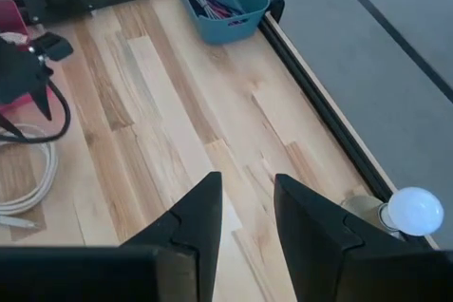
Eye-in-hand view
Relative to my fingers, the round white bulb is on my right.
Only counting the approach direction, the round white bulb is forward of the fingertip plane by 22.0 cm.
From the wrist cam's viewpoint, getting the tool on the round white bulb means going down.
